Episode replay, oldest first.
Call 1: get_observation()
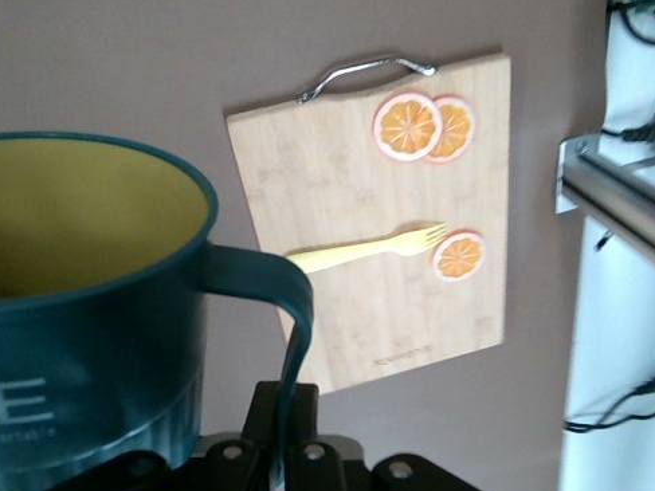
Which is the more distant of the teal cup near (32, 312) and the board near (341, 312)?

the board

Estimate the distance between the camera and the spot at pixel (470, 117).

~441mm

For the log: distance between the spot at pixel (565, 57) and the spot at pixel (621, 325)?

~387mm

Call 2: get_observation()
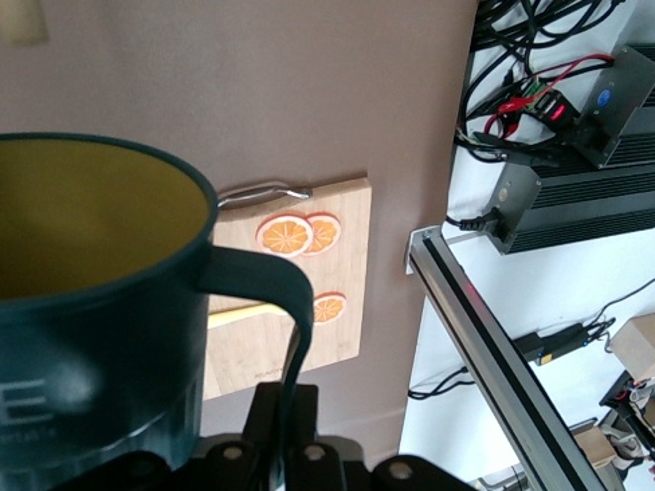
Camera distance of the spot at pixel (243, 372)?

~699mm

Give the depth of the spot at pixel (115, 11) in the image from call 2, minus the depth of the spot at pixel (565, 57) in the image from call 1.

-104mm

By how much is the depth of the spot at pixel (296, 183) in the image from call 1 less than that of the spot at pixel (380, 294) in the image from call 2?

254mm

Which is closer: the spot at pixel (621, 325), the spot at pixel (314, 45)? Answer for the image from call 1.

the spot at pixel (314, 45)

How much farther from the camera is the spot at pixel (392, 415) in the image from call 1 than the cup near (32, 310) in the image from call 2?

562mm

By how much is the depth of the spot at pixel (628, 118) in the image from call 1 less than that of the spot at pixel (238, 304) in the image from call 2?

85mm

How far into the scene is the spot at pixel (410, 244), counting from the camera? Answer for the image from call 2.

~632mm

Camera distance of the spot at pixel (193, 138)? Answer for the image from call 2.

~437mm

